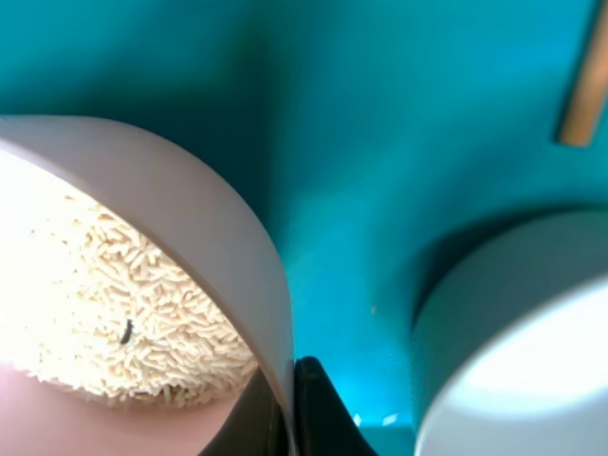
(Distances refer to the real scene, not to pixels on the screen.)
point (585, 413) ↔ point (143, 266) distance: 7 inches
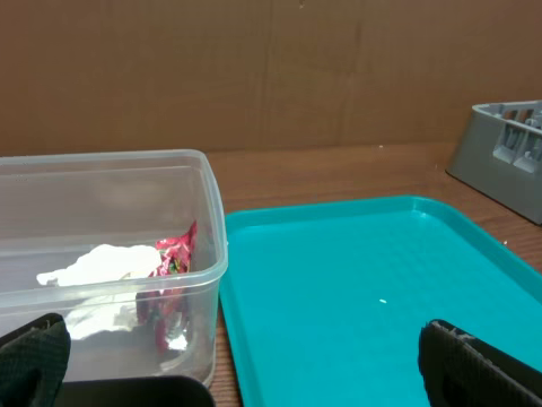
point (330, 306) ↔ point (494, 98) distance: 23 inches
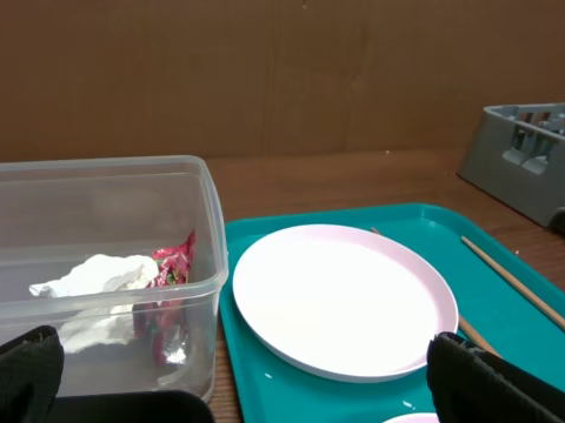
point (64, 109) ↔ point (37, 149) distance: 3 inches
